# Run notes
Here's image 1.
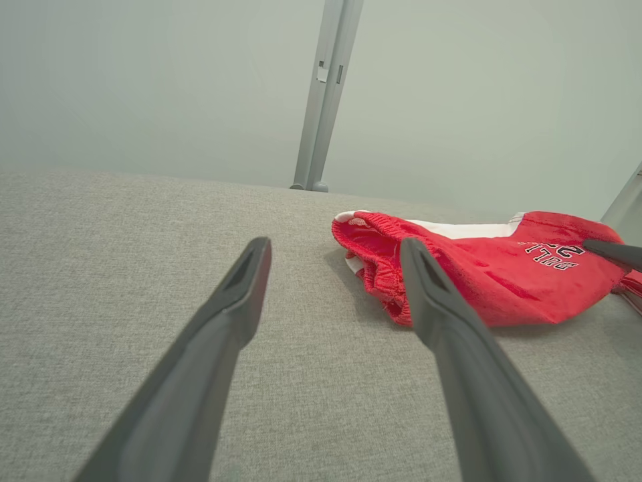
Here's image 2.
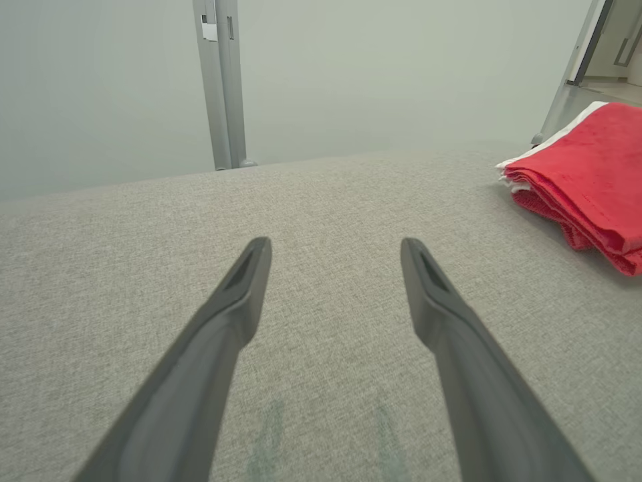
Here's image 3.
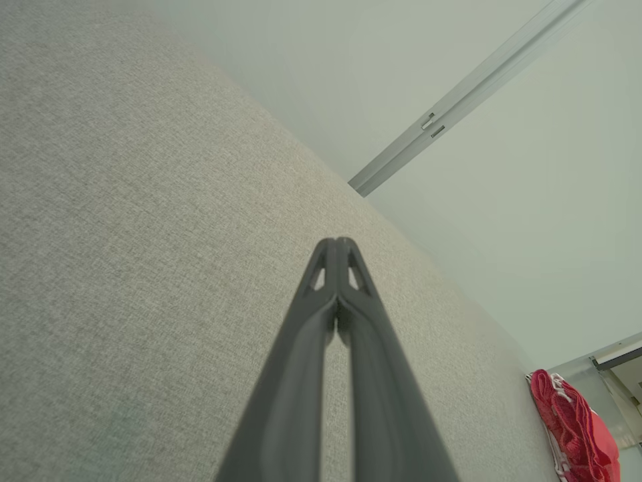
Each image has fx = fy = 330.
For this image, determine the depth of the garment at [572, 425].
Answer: 44.1 cm
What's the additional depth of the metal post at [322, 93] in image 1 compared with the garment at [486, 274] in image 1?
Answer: 37.7 cm
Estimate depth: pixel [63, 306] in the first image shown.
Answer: 21.3 cm
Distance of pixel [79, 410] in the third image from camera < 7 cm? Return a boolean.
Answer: False
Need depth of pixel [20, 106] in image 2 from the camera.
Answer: 47.8 cm
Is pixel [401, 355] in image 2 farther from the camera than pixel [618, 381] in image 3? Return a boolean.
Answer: False
